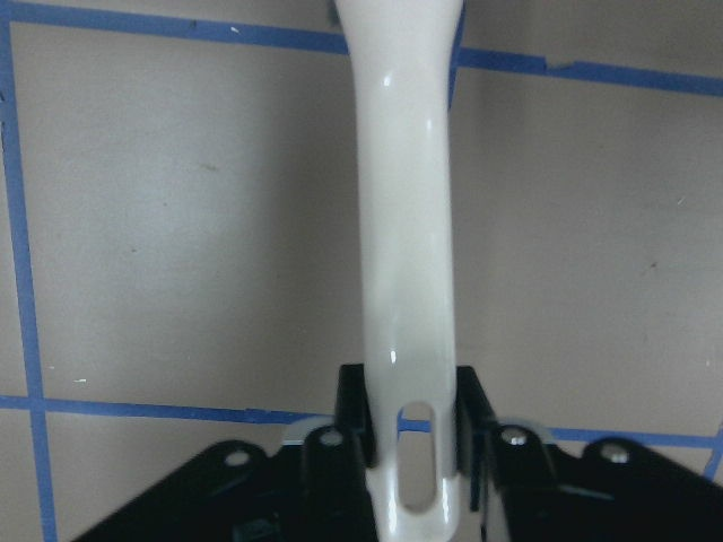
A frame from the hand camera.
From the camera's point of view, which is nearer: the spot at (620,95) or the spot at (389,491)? The spot at (389,491)
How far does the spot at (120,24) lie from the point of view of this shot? 11.0 inches
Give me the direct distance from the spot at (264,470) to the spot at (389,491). 1.6 inches
